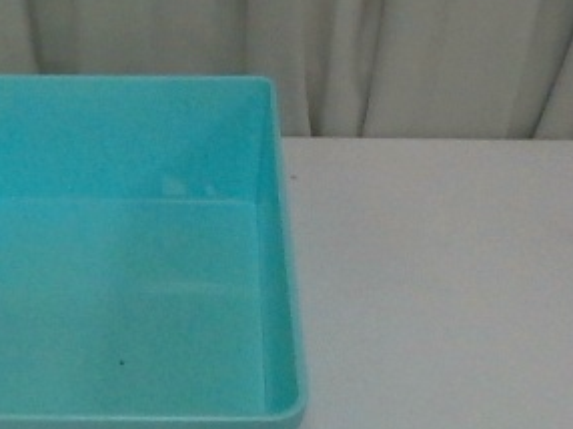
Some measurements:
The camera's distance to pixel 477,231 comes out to 62 centimetres.
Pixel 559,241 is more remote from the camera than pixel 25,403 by 19 centimetres.
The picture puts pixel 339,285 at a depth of 54 centimetres.
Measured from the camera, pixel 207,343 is 47 centimetres away.
